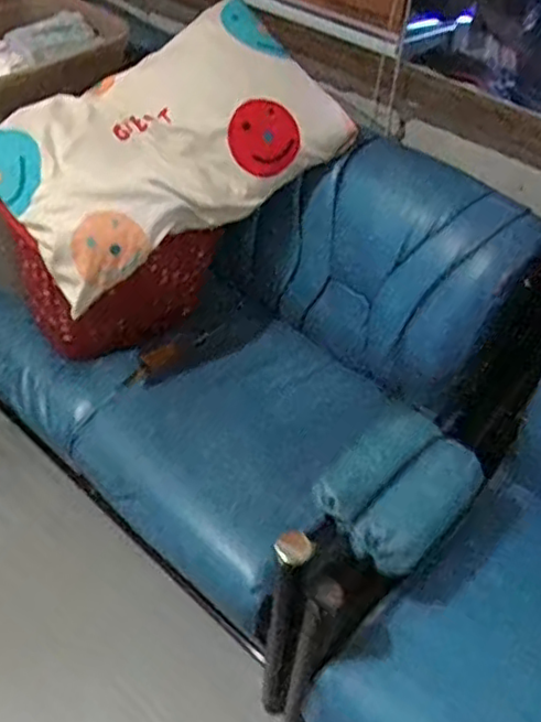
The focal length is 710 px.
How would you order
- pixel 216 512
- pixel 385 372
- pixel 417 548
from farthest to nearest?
pixel 385 372 > pixel 216 512 > pixel 417 548

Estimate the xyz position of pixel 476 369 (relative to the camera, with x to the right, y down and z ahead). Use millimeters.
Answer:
(378, 16, 1299)

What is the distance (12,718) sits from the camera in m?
1.33

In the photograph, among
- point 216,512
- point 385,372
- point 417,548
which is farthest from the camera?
point 385,372

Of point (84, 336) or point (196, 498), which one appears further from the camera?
point (84, 336)

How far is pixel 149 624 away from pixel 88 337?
1.969ft

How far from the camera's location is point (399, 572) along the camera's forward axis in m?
1.03

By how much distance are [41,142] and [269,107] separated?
1.304ft

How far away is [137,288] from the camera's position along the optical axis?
143.2 centimetres

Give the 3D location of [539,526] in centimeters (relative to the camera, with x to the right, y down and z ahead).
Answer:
(45.1, 27.7, 118.5)

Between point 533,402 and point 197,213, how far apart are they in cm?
67.8

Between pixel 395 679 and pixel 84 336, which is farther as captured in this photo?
pixel 84 336

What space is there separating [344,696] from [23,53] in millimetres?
1406

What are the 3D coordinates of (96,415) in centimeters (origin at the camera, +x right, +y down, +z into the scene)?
(-34.3, 10.6, 140.5)

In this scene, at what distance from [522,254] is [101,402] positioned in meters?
0.84

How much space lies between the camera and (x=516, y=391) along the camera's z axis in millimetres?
1275

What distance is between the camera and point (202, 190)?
1235mm

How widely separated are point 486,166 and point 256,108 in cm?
53.4

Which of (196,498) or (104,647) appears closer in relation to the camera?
(196,498)

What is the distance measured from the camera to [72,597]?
148.5 centimetres

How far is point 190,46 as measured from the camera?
1.32 meters

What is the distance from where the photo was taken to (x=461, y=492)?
3.584ft

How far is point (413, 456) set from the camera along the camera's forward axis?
3.639ft
